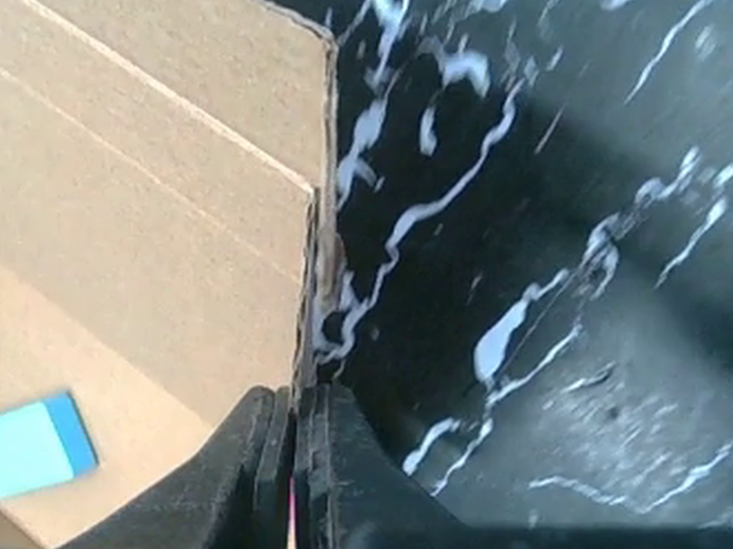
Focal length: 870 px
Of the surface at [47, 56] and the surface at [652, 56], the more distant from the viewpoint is the surface at [652, 56].
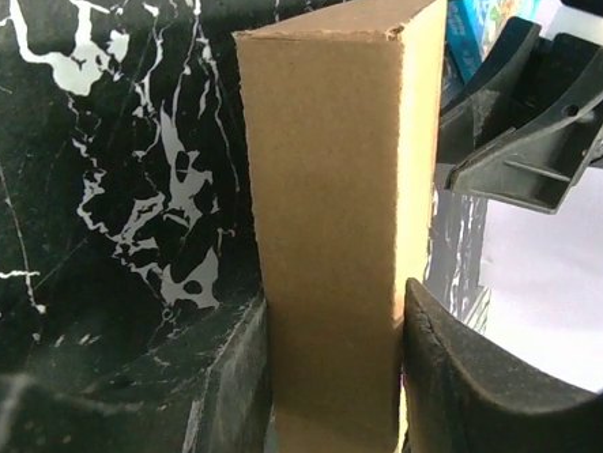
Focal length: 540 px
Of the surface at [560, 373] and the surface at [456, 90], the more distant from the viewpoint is the surface at [560, 373].
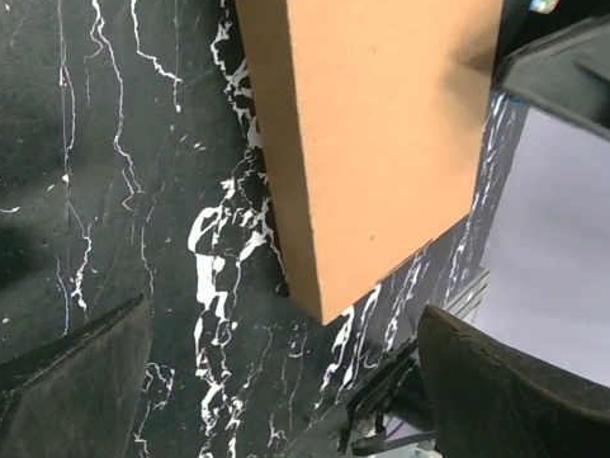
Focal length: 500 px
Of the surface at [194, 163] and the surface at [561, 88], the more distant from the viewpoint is the surface at [561, 88].
